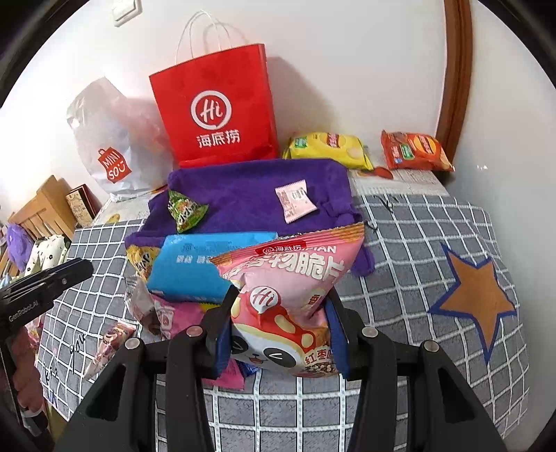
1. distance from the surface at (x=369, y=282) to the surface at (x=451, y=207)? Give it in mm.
About 262 mm, straight-line.
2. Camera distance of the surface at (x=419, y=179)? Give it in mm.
Maybe 400 mm.
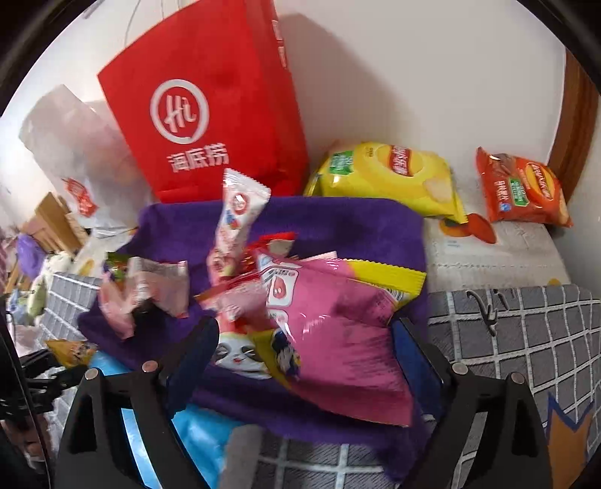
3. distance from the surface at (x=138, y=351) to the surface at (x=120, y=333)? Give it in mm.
About 28 mm, straight-line.
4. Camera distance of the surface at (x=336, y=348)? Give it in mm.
Maybe 95 mm.
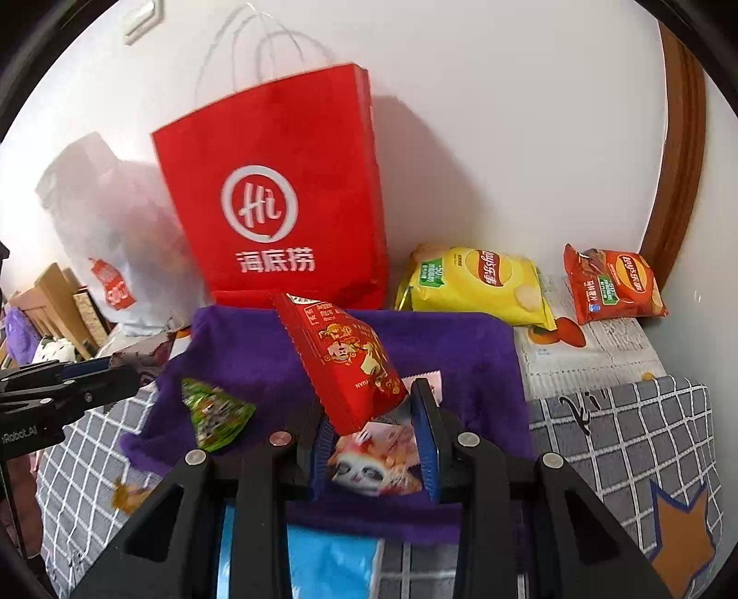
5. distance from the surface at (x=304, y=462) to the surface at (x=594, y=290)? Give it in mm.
About 386 mm, straight-line.
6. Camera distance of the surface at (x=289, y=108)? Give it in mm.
Maybe 178 mm.
